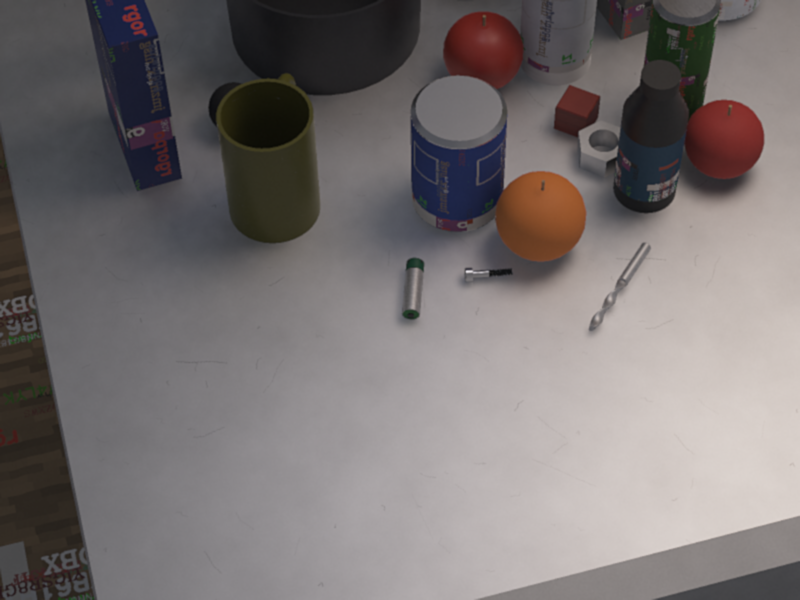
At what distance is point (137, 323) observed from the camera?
1.447m

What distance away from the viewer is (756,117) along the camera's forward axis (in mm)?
1496

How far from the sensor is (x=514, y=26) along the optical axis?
1.558m

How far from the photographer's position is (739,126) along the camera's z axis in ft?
4.860

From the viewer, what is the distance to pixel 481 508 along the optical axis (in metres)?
1.347

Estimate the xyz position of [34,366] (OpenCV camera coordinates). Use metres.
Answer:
(-0.445, 0.081, 2.280)

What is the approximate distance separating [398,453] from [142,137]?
330mm

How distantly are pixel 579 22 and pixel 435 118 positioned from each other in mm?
186

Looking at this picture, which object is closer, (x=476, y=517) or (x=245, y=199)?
(x=476, y=517)

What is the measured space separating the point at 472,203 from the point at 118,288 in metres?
0.285

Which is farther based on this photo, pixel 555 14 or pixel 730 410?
pixel 555 14

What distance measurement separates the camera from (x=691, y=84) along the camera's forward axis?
1.504 metres

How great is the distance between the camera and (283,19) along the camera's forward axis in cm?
151.4

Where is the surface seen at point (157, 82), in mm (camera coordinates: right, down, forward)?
(-186, -166, 1434)

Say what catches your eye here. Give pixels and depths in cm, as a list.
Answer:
- can (457, 152): 141.2 cm
- bolt (485, 273): 146.1 cm

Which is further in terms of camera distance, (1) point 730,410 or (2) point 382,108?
(2) point 382,108

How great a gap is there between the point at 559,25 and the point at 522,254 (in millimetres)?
207

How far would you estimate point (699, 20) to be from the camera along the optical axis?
1447 mm
